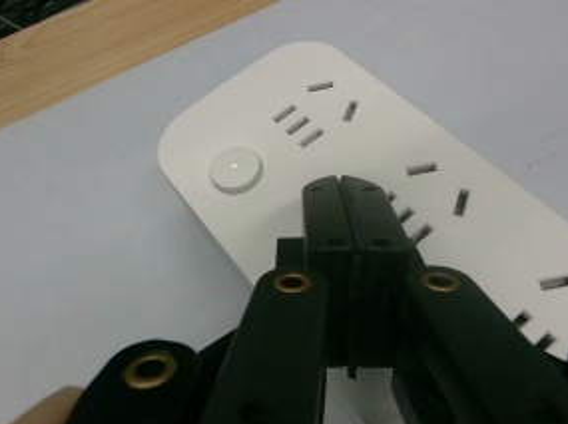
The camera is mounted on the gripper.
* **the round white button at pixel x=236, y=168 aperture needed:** 1.6 cm
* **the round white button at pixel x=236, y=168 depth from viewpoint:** 12.7 cm
